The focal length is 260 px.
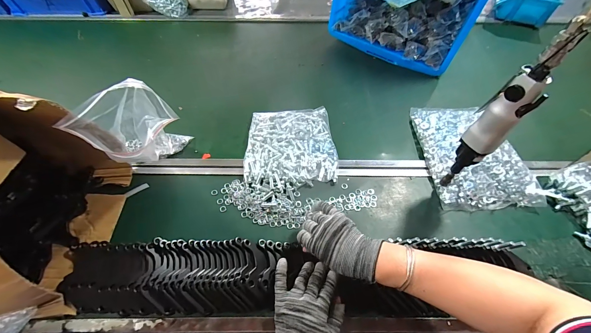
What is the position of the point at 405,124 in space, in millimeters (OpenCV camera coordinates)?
(279, -107, 659)

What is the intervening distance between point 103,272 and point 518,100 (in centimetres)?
68.5

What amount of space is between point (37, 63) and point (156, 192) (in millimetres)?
619

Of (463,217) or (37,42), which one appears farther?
(37,42)

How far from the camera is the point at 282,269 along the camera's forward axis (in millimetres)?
415

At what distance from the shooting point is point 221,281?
1.386ft

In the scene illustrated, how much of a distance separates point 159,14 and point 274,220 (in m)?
0.929

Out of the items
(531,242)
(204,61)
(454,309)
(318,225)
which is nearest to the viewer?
(454,309)

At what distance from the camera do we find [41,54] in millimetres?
800

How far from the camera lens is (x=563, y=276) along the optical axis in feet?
1.496

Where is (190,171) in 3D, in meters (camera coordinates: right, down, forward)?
(-0.230, 0.012, 0.572)

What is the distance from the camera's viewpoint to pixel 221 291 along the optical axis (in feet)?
1.370

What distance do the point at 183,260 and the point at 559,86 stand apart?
1.191 meters

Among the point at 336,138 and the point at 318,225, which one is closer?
the point at 318,225

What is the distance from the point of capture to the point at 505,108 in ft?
1.227

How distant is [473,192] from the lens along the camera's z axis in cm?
52.5

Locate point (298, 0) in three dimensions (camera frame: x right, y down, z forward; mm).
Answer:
(14, -657, 1037)

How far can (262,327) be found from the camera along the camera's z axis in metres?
0.412

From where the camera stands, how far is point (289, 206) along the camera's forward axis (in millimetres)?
521

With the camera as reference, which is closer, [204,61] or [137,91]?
[137,91]

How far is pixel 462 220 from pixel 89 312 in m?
0.677

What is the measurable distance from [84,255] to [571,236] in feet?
2.913

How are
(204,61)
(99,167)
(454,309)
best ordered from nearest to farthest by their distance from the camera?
(454,309)
(99,167)
(204,61)
